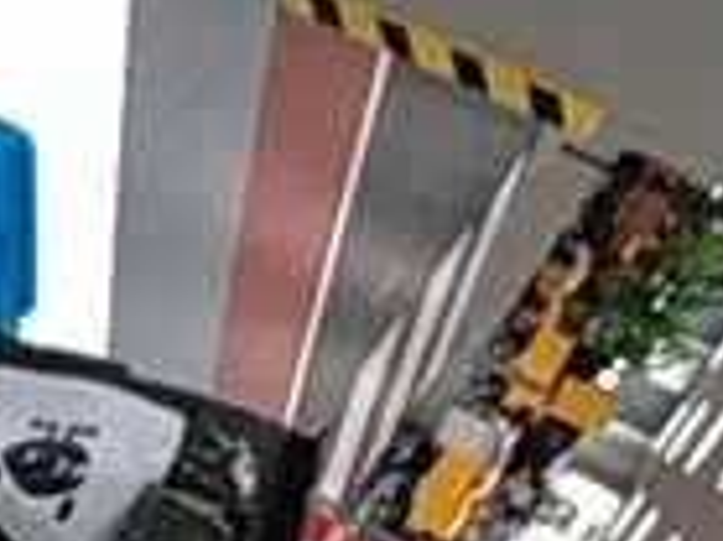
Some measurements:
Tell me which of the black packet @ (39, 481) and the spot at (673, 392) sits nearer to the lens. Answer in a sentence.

The black packet @ (39, 481) is closest.

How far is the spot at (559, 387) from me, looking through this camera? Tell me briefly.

Estimated at 10.01 m.

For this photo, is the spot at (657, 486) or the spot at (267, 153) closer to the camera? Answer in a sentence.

The nearer one is the spot at (267, 153).

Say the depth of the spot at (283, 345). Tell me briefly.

About 4.49 m.

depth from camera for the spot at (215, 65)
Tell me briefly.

Looks like 2.63 m.

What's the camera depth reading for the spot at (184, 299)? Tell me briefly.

3.24 m from the camera.

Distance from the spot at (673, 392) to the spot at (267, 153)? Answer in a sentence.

They're about 8.25 m apart.

